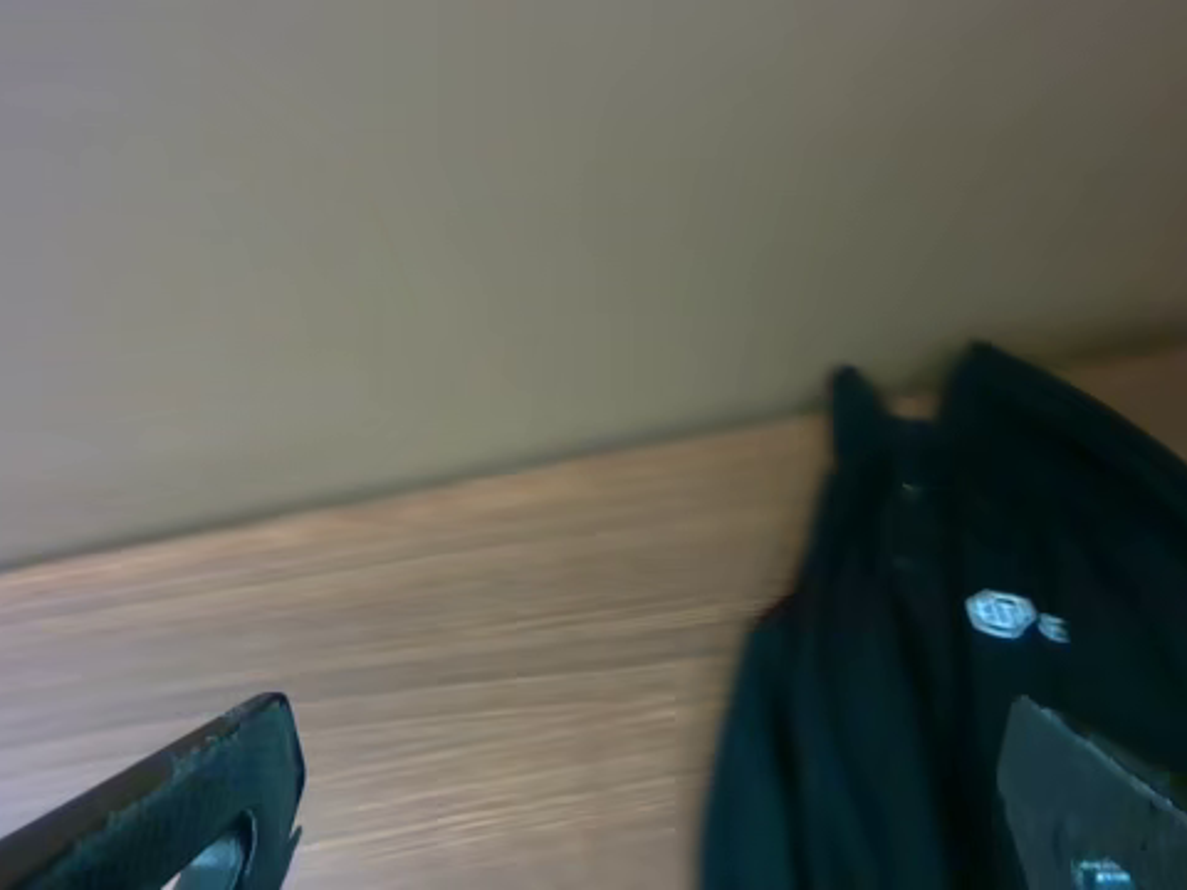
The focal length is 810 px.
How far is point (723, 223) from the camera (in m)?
0.35
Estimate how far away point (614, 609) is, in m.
0.37
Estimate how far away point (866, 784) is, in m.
0.29
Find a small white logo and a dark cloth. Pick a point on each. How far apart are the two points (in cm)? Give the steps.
Small white logo: at (1002, 614), depth ≈ 34.5 cm
Dark cloth: at (1017, 498), depth ≈ 38.2 cm
Offset across the image ≈ 5.3 cm
Depth offset = 38.2 - 34.5 = 3.7 cm
Straight-line distance = sqrt(offset across the image^2 + depth offset^2) = sqrt(5.3^2 + 3.7^2) = 6.5 cm
